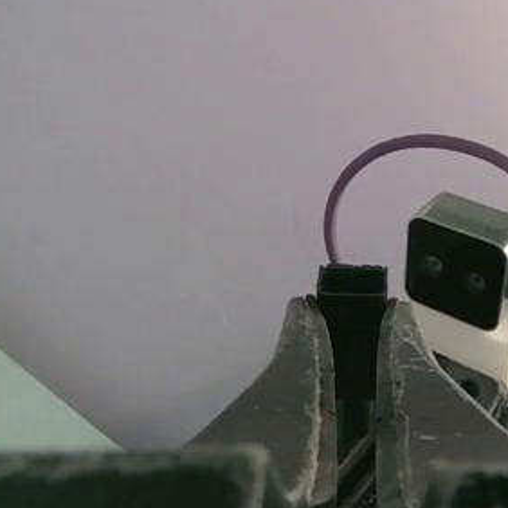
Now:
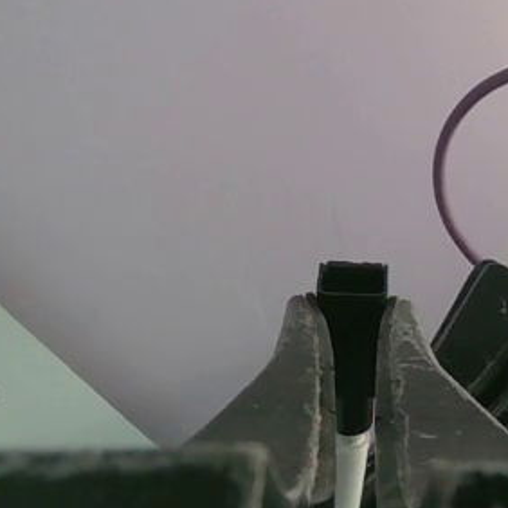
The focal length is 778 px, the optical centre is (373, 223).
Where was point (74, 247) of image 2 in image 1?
[32, 253]
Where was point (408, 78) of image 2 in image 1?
[361, 73]
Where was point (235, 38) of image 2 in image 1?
[186, 38]
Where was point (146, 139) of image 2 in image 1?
[101, 142]
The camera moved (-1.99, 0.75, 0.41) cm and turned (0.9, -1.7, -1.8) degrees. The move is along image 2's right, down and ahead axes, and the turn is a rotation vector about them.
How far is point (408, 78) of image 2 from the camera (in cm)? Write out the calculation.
In image 1: (361, 73)
Lens distortion: small
With the camera's turn undone = (361, 73) rotated by (-0.9, 1.7, 1.8) degrees = (389, 86)
Shift in x = 389 − 408 = -19 px
Pixels from centre = 389 − 373 = 16 px
Depth = (focal length × move right − pixels from centre × move ahead) ÷ shift = (778 × (-1.99) − 16 × 0.41) ÷ (-19) = (-1548.22 − 6.56) ÷ (-19) = -1554.78 ÷ (-19) = 81.8 cm
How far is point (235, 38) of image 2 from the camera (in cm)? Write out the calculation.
In image 1: (186, 38)
Lens distortion: small
With the camera's turn undone = (186, 38) rotated by (-0.9, 1.7, 1.8) degrees = (217, 47)
Shift in x = 217 − 235 = -18 px
Pixels from centre = 217 − 373 = -156 px
Depth = (focal length × move right − pixels from centre × move ahead) ÷ shift = (778 × (-1.99) − (-156) × 0.41) ÷ (-18) = (-1548.22 − (-63.96)) ÷ (-18) = -1484.26 ÷ (-18) = 82.5 cm
